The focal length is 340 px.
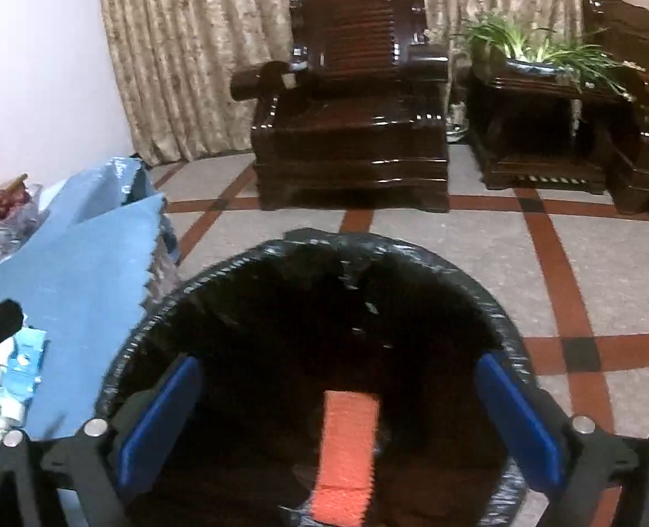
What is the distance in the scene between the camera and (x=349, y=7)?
4.588 feet

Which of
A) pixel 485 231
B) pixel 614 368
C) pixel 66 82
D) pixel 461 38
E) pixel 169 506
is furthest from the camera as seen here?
pixel 66 82

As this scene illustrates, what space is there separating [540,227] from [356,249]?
1.10 m

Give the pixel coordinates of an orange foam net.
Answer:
(346, 455)

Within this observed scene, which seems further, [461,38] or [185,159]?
[185,159]

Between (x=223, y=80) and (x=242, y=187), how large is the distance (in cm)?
86.4

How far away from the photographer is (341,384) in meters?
0.41

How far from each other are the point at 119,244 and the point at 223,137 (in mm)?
2000

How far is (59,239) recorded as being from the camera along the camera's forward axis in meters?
0.54

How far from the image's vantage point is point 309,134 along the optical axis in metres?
1.24

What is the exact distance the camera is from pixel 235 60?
188.6cm

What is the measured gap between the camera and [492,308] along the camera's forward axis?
24.1cm

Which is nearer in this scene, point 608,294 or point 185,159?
point 608,294

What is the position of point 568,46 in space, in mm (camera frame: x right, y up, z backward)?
(1111, 998, -1036)

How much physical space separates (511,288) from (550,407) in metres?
0.97

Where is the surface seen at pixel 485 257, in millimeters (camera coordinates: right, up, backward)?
(523, 19, -1035)

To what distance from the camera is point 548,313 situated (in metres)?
0.81

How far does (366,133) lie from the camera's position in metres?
1.19
